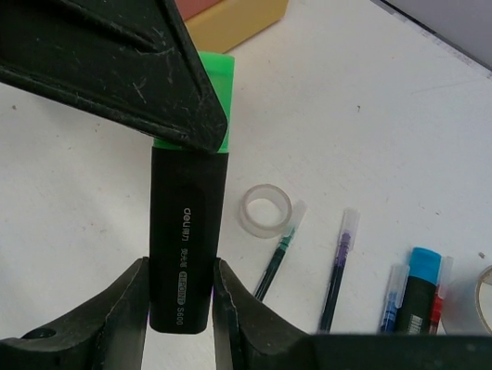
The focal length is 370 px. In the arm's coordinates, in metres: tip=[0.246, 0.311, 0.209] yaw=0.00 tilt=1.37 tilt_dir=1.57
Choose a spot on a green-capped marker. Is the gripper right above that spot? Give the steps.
Green-capped marker: at (187, 178)
Where the gripper would land: (181, 269)
Offset right in the picture: about 0.002 m
Offset up in the picture: about 0.022 m
Picture right, in the arm's axes = (cos(yaw), sin(yaw)) = (cos(0.00), sin(0.00)) = (1.000, 0.000)
Picture up, in the arm's axes = (-sin(yaw), cos(yaw)) = (0.000, 1.000)
Move = offset right * picture right + offset up * picture up = 0.002 * (1.000, 0.000) + 0.022 * (0.000, 1.000) = (0.002, 0.022) m
Goal = tip + move = (0.246, 0.311) + (0.002, 0.022) = (0.248, 0.333) m
Distance to move = sqrt(0.002^2 + 0.022^2) = 0.022 m
Lined up (within 0.02 m)? 0.022 >= 0.02, so no
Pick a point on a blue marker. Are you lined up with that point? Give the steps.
Blue marker: at (399, 271)
Where the gripper would land: (181, 269)
Offset right in the picture: about 0.199 m
Offset up in the picture: about 0.068 m
Picture right, in the arm's axes = (cos(yaw), sin(yaw)) = (cos(0.00), sin(0.00)) = (1.000, 0.000)
Picture up, in the arm's axes = (-sin(yaw), cos(yaw)) = (0.000, 1.000)
Move = offset right * picture right + offset up * picture up = 0.199 * (1.000, 0.000) + 0.068 * (0.000, 1.000) = (0.199, 0.068) m
Goal = tip + move = (0.246, 0.311) + (0.199, 0.068) = (0.445, 0.379) m
Distance to move = sqrt(0.199^2 + 0.068^2) = 0.210 m
Lined up (within 0.02 m)? 0.210 >= 0.02, so no
